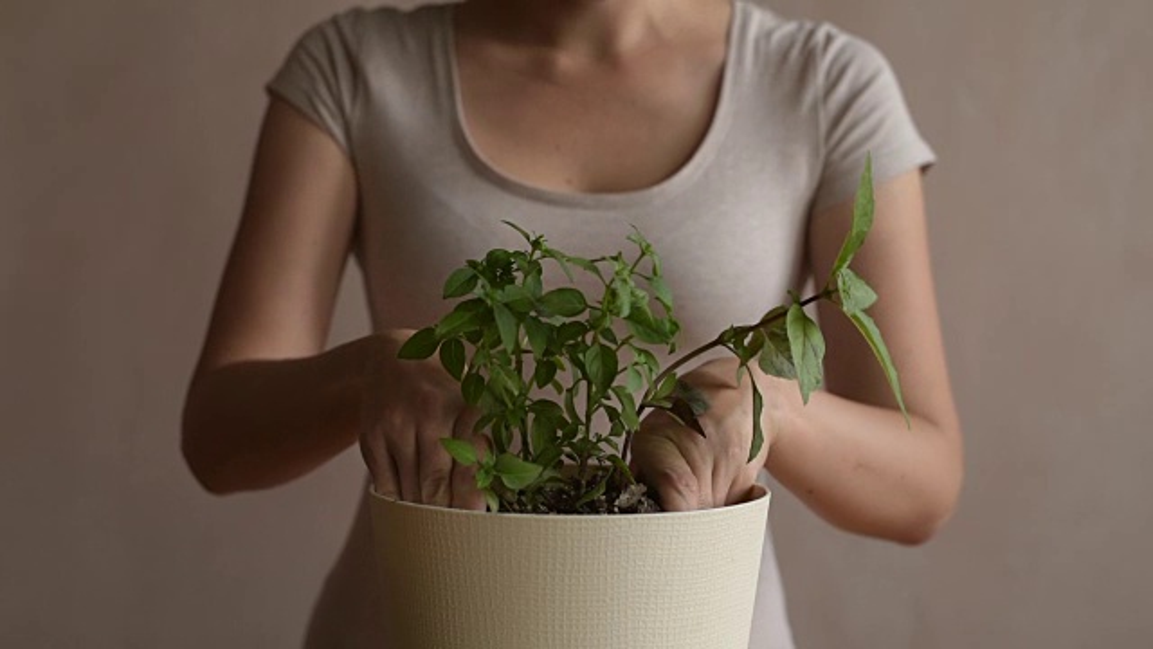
<question>Looking at this photo, what's the depth of the pot rim, in metres?</question>
<answer>Around 1.37m.</answer>
<question>Which of the plant stem at 712,347 and the point at 925,422 is at the front, depth-wise?</question>
<answer>The plant stem at 712,347 sits closer.</answer>
<question>how far behind the point at 701,480, depth-wise, is the point at 454,204, in metres?</question>
<answer>Something like 0.60m.</answer>
<question>how far between the plant stem at 712,347 and the pot rim at 753,502
Use metres.</question>
<answer>They're about 0.12m apart.</answer>
<question>Estimate depth: the point at 775,157. Use metres.</question>
<answer>Its depth is about 2.00m.</answer>
<question>In the actual world, the point at 454,204 is how far from the point at 701,480, in metres?</question>
<answer>That's roughly 0.65m.</answer>
